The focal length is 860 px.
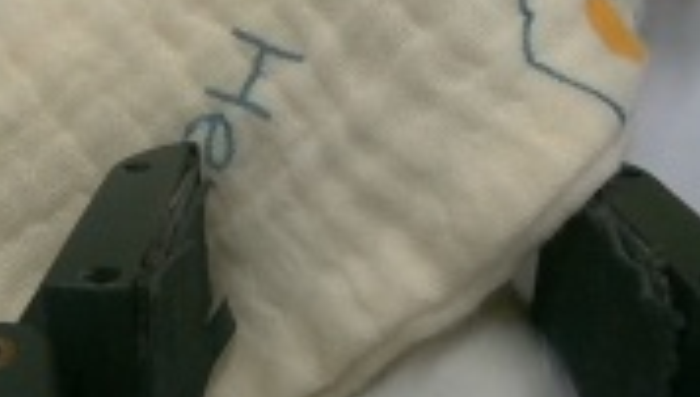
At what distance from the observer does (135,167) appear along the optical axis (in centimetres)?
8.9

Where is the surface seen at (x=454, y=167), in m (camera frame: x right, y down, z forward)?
(0.011, -0.003, 0.095)

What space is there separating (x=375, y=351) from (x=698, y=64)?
7.2 cm

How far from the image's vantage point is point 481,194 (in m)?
0.09

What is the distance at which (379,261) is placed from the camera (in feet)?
0.32

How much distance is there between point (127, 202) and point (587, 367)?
0.159ft

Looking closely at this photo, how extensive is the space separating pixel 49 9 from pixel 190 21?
0.060ft

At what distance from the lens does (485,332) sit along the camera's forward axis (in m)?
0.11

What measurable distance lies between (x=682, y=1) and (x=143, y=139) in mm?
91

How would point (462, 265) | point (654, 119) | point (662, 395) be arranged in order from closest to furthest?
point (662, 395)
point (462, 265)
point (654, 119)

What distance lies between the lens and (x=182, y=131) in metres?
0.10

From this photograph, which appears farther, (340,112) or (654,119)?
(654,119)

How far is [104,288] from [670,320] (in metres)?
0.05

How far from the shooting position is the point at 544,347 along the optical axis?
0.11 m

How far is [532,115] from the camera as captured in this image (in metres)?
0.09

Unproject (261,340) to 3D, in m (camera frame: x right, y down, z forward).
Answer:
(-0.010, 0.017, 0.099)

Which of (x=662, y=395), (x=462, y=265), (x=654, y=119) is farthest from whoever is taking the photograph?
(x=654, y=119)

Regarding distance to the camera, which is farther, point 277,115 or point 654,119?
point 654,119

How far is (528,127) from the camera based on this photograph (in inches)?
3.61

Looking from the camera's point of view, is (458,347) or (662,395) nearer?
(662,395)

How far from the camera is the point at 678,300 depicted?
0.07m

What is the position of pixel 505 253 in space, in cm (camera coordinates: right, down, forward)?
(1.6, 0.6, 8.8)
